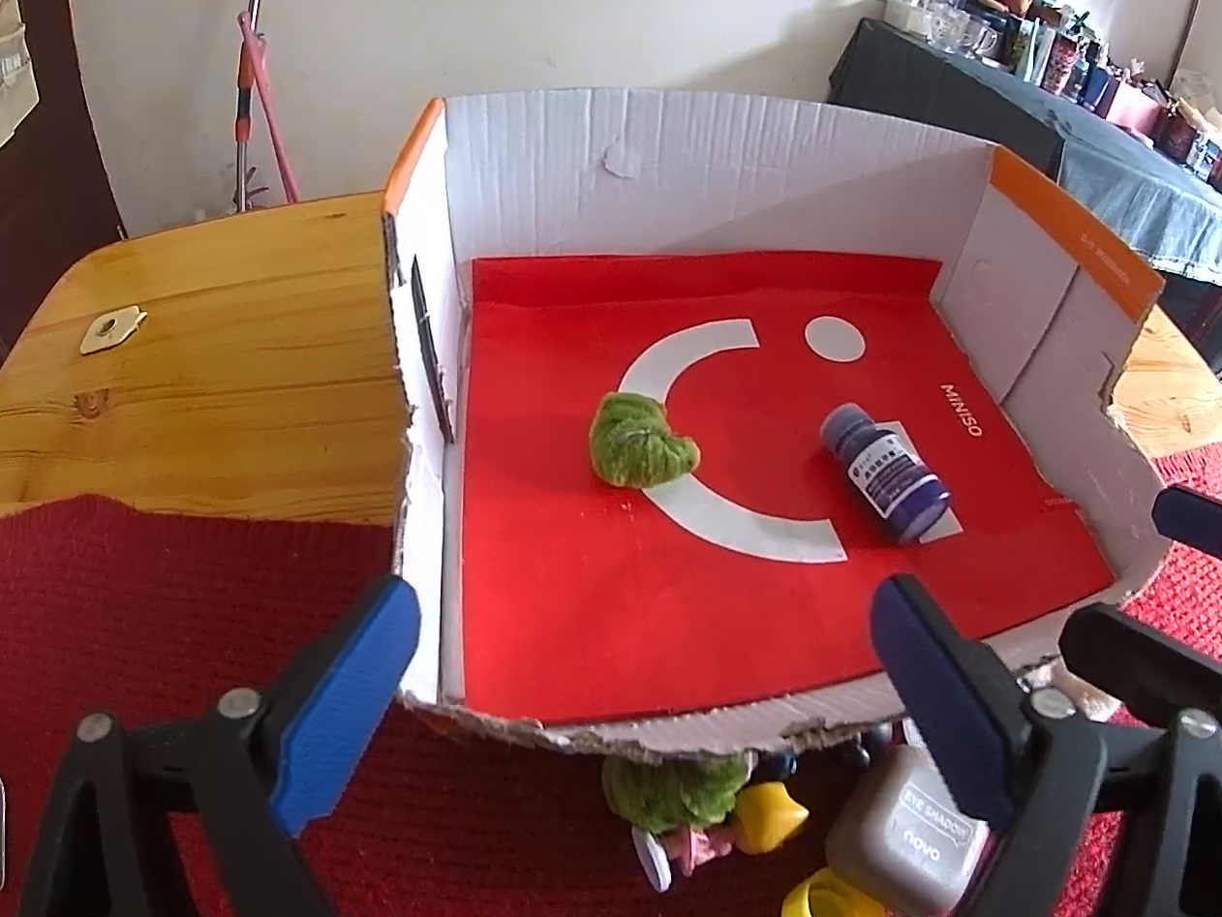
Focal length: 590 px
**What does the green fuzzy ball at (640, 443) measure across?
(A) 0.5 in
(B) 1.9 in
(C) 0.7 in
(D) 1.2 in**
(D)

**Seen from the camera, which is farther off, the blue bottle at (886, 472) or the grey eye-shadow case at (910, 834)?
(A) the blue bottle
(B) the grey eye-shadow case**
(A)

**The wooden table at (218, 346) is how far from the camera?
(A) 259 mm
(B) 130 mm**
(A)

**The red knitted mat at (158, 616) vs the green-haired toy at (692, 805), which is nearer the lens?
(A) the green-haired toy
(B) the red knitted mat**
(A)

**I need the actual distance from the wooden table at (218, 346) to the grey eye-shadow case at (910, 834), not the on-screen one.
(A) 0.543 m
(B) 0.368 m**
(B)

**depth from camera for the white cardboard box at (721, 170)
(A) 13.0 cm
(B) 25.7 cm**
(B)

